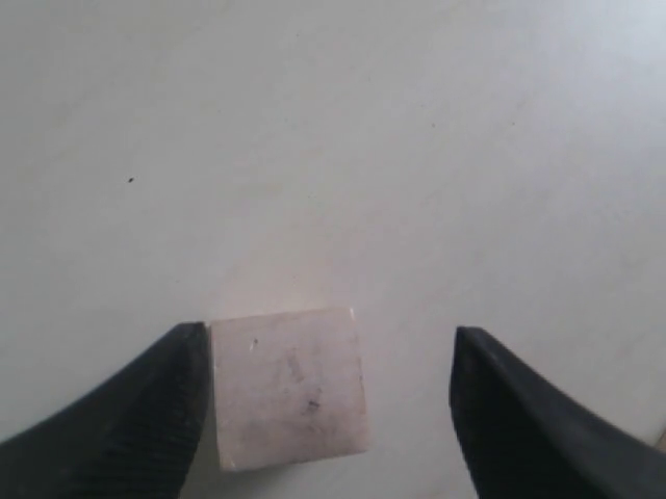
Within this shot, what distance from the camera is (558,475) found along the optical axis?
7.1 cm

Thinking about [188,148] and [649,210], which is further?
[649,210]

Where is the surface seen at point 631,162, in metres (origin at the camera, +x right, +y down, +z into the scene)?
(0.128, -0.027, 0.222)

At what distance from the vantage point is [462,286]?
0.645 feet

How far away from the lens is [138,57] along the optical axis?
19.1cm

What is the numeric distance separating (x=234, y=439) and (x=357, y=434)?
0.032 metres

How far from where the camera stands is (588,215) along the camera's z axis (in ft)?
0.698

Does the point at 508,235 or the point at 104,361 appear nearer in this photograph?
the point at 104,361

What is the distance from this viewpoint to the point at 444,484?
0.594 ft

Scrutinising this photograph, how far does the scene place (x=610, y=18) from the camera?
235 millimetres

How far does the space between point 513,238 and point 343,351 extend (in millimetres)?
99

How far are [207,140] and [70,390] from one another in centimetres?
9.5

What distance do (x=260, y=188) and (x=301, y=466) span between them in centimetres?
9.7

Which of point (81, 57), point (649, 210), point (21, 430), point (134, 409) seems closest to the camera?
point (134, 409)

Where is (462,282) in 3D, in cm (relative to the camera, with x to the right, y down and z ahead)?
(5.0, 2.1, 19.7)

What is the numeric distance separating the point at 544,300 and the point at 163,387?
0.159 m

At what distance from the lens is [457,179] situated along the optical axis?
205 millimetres

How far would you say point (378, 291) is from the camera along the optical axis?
190mm

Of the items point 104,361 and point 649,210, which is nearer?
point 104,361

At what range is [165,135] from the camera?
18.7 cm

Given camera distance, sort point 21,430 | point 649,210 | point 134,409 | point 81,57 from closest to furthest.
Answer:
point 134,409, point 21,430, point 81,57, point 649,210

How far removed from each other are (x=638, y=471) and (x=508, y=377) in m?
0.028

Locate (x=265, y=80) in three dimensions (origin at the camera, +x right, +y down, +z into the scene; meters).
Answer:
(-0.025, -0.056, 0.198)
